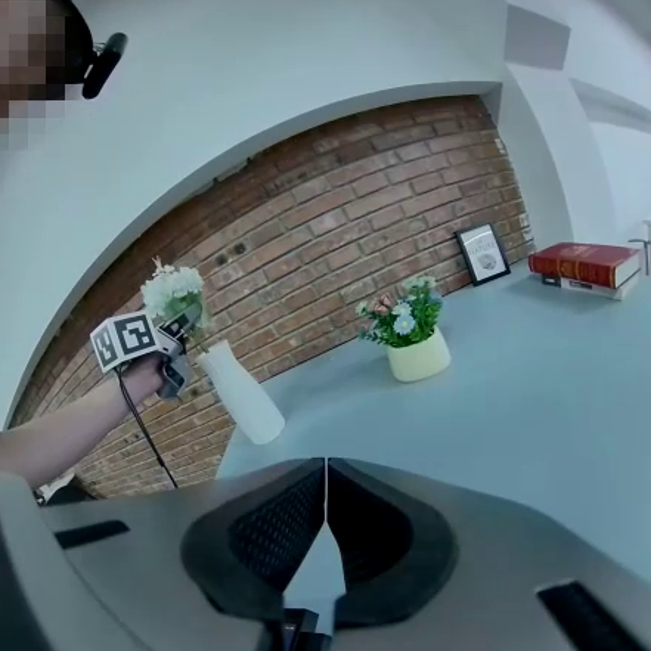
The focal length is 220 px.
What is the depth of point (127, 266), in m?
0.643
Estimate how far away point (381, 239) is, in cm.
68.3
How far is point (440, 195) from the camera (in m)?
0.634
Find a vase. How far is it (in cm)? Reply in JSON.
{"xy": [245, 399], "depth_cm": 46.1}
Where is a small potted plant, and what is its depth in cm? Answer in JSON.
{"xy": [406, 328], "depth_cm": 36.4}
